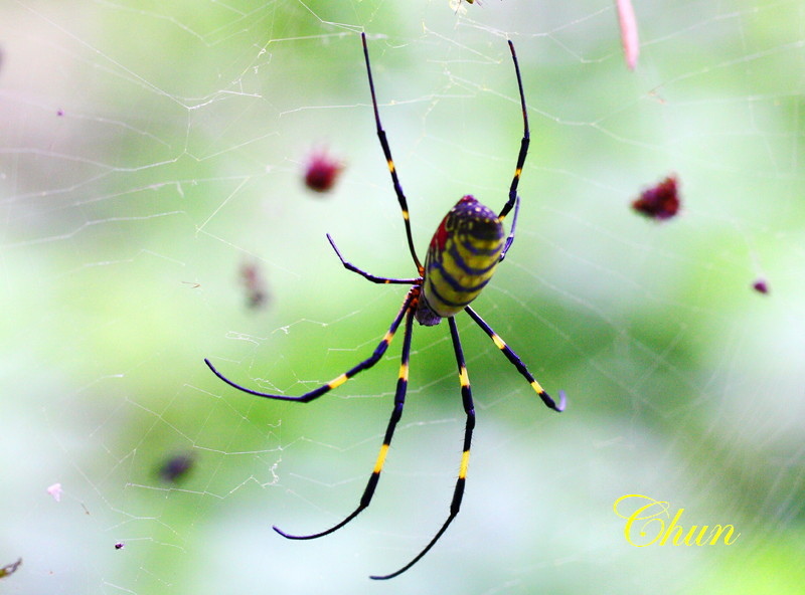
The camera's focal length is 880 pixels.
What size is the spider at <434, 303> along its longest edge?
(1) 6.7 cm
(2) 9.7 cm

2

Does the spider at <434, 303> have a width larger than 20 cm?
(1) Yes
(2) No

2

distance from camera to the spider at <434, 303>?
(1) 9.0 cm
(2) 31.0 cm
(3) 16.7 cm

3

